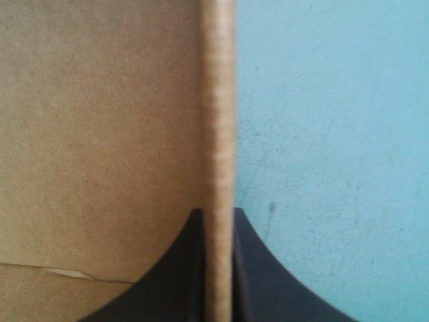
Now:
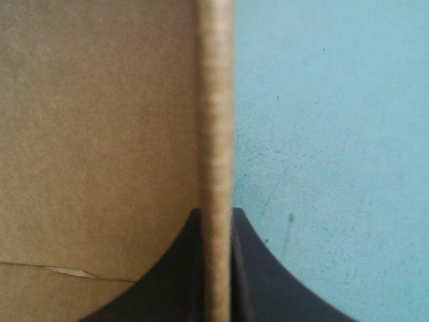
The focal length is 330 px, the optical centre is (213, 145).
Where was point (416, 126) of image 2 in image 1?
[410, 99]
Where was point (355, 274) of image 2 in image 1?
[341, 264]
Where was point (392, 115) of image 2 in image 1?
[384, 86]
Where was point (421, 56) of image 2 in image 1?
[418, 16]
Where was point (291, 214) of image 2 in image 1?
[272, 203]
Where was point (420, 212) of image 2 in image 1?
[411, 195]
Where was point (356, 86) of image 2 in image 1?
[345, 54]
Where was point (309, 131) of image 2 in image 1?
[291, 109]
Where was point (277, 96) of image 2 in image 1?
[255, 69]
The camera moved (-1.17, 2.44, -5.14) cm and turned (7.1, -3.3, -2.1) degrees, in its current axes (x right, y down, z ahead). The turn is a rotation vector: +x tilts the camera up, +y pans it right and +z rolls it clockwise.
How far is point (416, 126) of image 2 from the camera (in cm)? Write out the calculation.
Same point in image 1: (410, 99)
Lens distortion: small
Without the rotation = (410, 99) rotated by (-7.1, 3.3, 2.1) degrees = (436, 147)
Disparity in y = 147 - 126 = 21 px
Pixels from centre = 147 - 145 = 2 px
Depth = (focal length * move down - pixels from centre * move ahead) / disparity = (330 * 2.44 - 2 * (-5.14)) / 21 = (805.2 - (-10.28)) / 21 = 815.48 / 21 = 38.8 cm
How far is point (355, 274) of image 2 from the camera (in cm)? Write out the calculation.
Same point in image 1: (341, 264)
Lens distortion: small
Without the rotation = (341, 264) rotated by (-7.1, 3.3, 2.1) degrees = (366, 322)
Disparity in y = 322 - 274 = 48 px
Pixels from centre = 322 - 145 = 177 px
Depth = (focal length * move down - pixels from centre * move ahead) / disparity = (330 * 2.44 - 177 * (-5.14)) / 48 = (805.2 - (-909.78)) / 48 = 1714.98 / 48 = 35.7 cm
